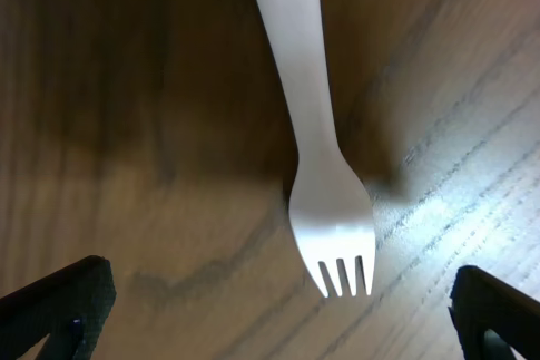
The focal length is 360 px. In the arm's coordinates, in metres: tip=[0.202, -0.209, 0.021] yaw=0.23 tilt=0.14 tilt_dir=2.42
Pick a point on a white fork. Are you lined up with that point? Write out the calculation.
White fork: pixel (331, 205)
Where the gripper would land: (287, 228)
Error right in the picture ~ 0.014 m
Error up in the picture ~ 0.014 m
Picture right, in the arm's axes = (cos(yaw), sin(yaw)) = (cos(0.23), sin(0.23)) = (0.974, 0.228)
Picture up, in the arm's axes = (-sin(yaw), cos(yaw)) = (-0.228, 0.974)
Move = error right * picture right + error up * picture up = 0.014 * (0.974, 0.228) + 0.014 * (-0.228, 0.974) = (0.010, 0.017) m
Goal = tip + move = (0.202, -0.209) + (0.010, 0.017) = (0.212, -0.192) m
Distance to move = sqrt(0.010**2 + 0.017**2) = 0.01972 m
Lined up (within 0.02 m)? 0.01972 < 0.02, so yes
